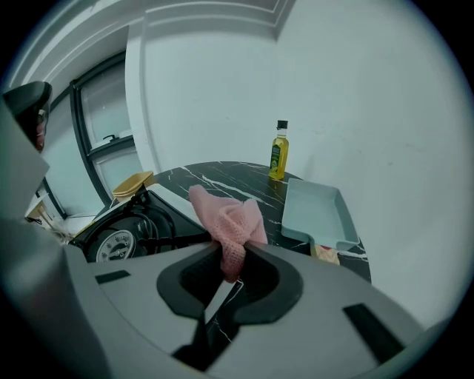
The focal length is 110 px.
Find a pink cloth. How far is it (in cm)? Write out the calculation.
Pixel: (227, 218)
Edge pixels: (210, 235), (260, 212)
Size in pixels = sqrt((260 - 210)^2 + (235 - 212)^2) = 55 px
True size: about 5.2 cm
Distance from the camera = focal length * true size / size in pixels = 110 * 5.2 / 55 = 10.4 cm
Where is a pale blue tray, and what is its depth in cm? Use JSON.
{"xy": [318, 207], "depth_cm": 26.3}
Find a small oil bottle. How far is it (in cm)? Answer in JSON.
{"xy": [278, 152], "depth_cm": 35.8}
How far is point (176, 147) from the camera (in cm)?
71.9
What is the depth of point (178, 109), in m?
0.602
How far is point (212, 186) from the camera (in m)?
0.379
